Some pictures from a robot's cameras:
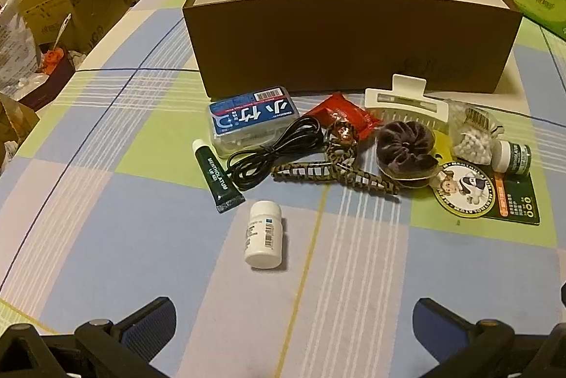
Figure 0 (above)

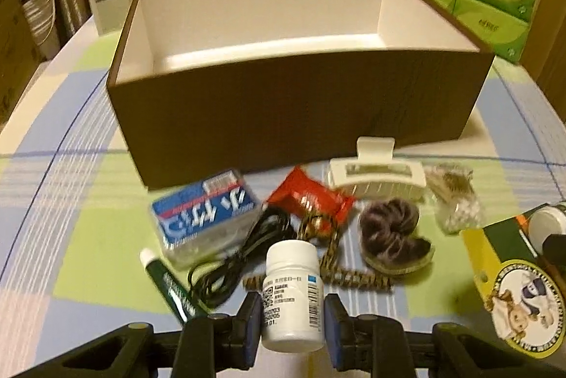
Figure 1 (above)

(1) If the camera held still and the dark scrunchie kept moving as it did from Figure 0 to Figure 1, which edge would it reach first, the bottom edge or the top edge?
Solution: the bottom edge
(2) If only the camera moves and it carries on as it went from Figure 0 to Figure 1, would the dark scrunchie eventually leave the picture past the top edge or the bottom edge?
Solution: the bottom edge
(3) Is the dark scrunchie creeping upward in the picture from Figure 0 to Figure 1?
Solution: no
